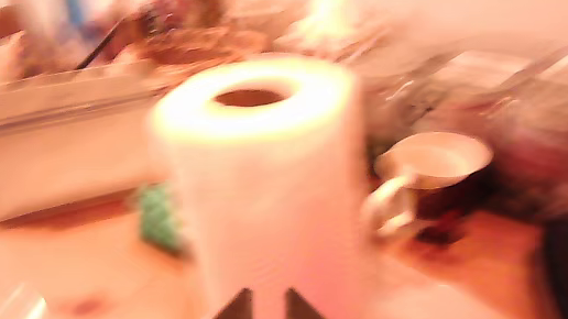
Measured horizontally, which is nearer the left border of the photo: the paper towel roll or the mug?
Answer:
the paper towel roll
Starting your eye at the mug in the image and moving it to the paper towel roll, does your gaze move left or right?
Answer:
left
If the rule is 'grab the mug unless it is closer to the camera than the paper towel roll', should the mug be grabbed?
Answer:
yes
